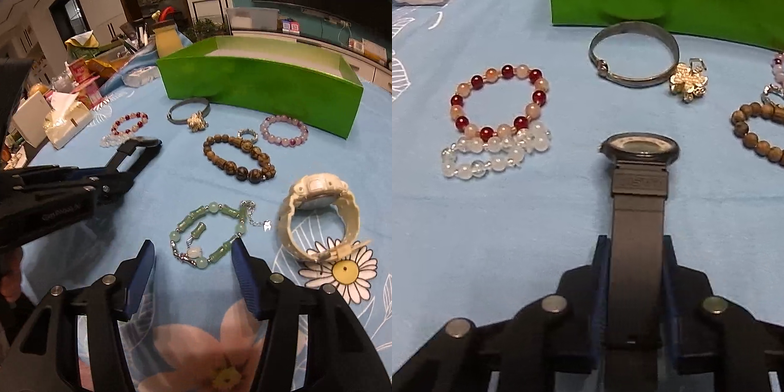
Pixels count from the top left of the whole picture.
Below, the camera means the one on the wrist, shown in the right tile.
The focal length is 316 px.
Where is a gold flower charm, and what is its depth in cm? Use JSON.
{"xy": [688, 83], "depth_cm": 17.4}
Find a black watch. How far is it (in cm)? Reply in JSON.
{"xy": [638, 198], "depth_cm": 11.9}
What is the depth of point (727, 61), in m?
0.21
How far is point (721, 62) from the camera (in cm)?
20.5
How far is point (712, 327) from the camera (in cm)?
7.3
